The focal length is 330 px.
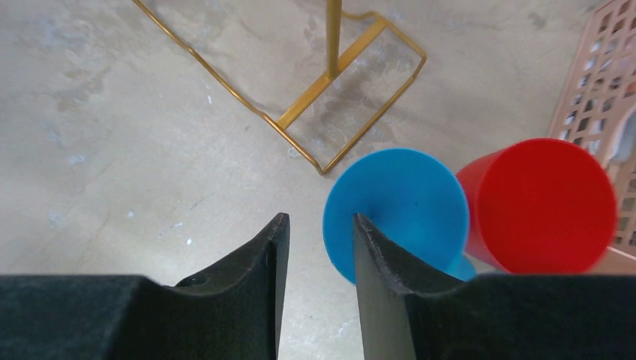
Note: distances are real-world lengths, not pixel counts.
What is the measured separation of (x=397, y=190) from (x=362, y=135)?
164 mm

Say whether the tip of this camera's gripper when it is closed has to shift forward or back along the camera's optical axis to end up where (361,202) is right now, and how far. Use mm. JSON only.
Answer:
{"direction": "forward", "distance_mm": 48}

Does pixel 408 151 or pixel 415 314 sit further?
pixel 408 151

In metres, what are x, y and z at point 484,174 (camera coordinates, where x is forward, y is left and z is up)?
(0.184, -0.091, 0.006)

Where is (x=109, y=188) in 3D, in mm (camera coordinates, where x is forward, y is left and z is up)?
(353, 235, -4)

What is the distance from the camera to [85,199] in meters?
0.352

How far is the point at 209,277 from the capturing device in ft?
0.253

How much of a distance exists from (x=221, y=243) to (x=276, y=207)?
7.0cm

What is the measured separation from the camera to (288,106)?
0.357 meters

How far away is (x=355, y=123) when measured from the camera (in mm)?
355

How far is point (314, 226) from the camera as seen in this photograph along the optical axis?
1.142 feet

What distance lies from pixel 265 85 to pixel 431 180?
0.236 meters

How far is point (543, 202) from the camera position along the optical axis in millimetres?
184

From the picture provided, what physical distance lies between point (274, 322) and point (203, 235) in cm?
27.4

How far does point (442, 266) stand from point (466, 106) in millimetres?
234

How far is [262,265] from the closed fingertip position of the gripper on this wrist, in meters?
0.065

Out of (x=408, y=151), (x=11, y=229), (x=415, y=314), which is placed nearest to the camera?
(x=415, y=314)

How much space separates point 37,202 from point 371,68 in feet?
1.296

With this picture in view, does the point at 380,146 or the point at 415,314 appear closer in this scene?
the point at 415,314

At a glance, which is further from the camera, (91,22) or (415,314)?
(91,22)

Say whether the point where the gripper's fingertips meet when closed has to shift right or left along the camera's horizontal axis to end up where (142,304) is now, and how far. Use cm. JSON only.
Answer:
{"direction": "left", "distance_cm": 1.8}

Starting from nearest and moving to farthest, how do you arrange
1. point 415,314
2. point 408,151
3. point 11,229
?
point 415,314
point 408,151
point 11,229

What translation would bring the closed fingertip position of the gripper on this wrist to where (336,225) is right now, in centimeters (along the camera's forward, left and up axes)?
(3.9, -0.9, -0.8)

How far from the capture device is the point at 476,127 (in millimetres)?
354

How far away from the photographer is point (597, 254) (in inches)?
7.14

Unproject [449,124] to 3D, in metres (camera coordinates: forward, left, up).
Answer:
(0.354, -0.137, 0.067)

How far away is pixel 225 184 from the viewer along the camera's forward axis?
1.155 ft
